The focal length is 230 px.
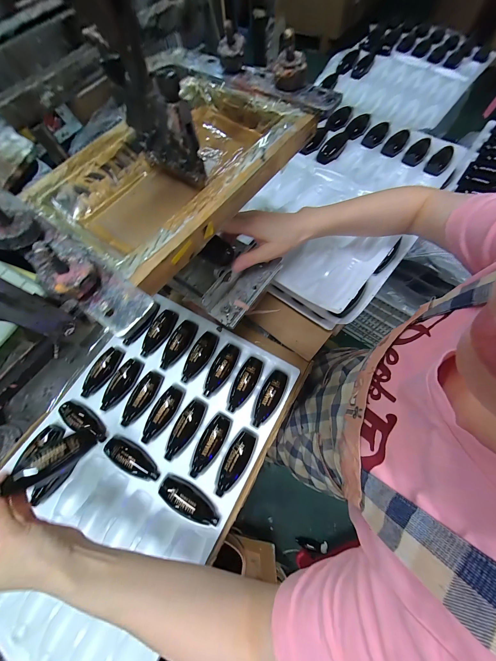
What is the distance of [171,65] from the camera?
256mm

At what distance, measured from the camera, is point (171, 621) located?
0.723 ft

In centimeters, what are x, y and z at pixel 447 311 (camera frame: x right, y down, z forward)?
(20.3, -1.9, 23.2)

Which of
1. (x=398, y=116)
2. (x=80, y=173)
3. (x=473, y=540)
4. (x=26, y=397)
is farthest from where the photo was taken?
(x=398, y=116)

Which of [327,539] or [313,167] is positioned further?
[327,539]

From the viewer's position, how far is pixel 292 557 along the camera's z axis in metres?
0.995

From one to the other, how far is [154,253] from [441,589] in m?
0.270

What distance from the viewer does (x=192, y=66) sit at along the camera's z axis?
0.258 meters

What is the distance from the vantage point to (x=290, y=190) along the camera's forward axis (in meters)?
0.481

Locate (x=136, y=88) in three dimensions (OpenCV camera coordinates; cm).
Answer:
(-8.1, -17.7, 16.7)

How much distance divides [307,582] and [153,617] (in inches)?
6.10

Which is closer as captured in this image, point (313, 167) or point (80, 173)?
point (80, 173)

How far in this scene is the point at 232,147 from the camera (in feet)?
0.817

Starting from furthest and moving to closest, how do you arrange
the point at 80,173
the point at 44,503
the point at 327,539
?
the point at 327,539 > the point at 44,503 > the point at 80,173

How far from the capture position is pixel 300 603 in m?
0.186

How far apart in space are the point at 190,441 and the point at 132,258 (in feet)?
1.106

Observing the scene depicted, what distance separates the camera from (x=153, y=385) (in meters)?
0.414

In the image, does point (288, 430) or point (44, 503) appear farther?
point (288, 430)

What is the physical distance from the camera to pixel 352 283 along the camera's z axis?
1.286 ft

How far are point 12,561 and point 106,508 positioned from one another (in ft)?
0.565

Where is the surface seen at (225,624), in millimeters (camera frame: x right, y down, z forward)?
(-22, 289, 224)

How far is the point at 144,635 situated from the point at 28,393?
0.471 meters

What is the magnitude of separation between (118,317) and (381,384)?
0.265 m
